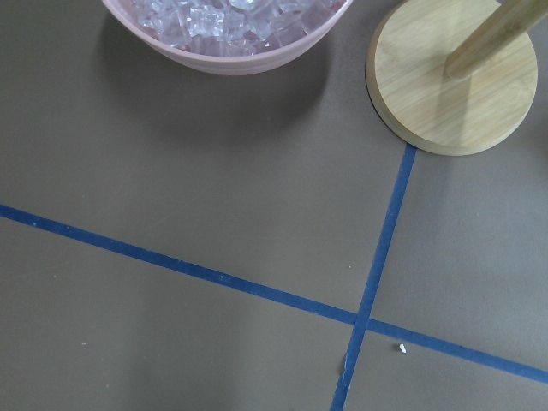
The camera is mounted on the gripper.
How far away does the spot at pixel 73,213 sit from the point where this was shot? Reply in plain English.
Roughly 33.3 centimetres from the viewpoint.
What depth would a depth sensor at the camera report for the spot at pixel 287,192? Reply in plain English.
That's 33.9 centimetres.
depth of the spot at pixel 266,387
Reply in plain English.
The camera is 32.2 centimetres from the spot at pixel 266,387.
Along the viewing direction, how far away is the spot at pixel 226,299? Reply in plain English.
Looks like 32.9 centimetres.
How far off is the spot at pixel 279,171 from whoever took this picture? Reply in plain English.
About 34.1 centimetres from the camera.
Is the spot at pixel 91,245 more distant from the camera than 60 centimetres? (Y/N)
N
